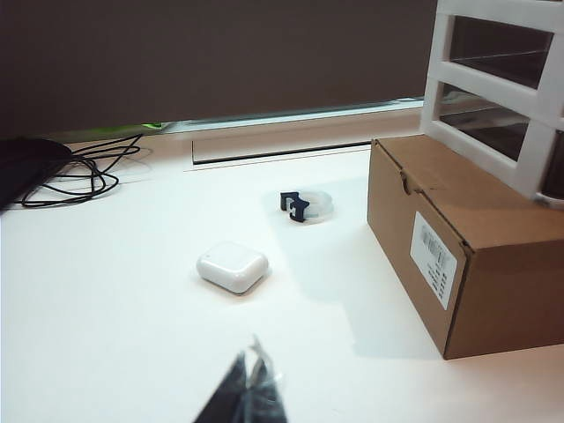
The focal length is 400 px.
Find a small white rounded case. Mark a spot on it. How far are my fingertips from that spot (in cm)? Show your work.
Where the fingertips would meet: at (250, 372), depth ≈ 9.5 cm
Small white rounded case: at (233, 266), depth ≈ 31.6 cm
Ahead = object depth - fingertip depth = 31.6 - 9.5 = 22.1 cm
Right of the fingertips ≈ -3.5 cm
Down from the fingertips ≈ 0.5 cm
Total distance = √(ahead² + right² + down²) = √(22.1² + (-3.5)² + 0.5²) = 22.4 cm
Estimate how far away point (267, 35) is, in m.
0.592
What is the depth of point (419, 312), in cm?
29.4
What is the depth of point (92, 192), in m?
0.468
